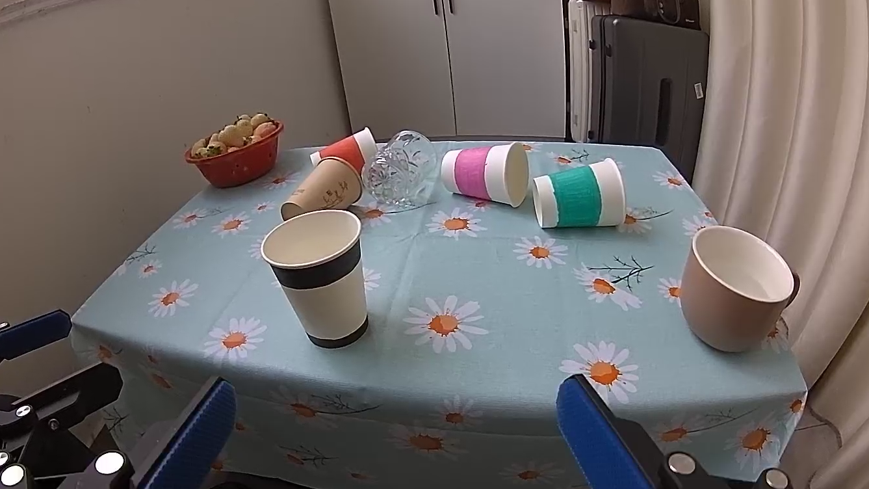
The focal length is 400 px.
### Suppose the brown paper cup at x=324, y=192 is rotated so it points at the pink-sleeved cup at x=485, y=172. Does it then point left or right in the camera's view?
right

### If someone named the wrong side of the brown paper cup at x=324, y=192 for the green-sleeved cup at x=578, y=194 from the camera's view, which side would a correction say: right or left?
right

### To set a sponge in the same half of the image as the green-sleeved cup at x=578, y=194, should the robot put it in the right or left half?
right

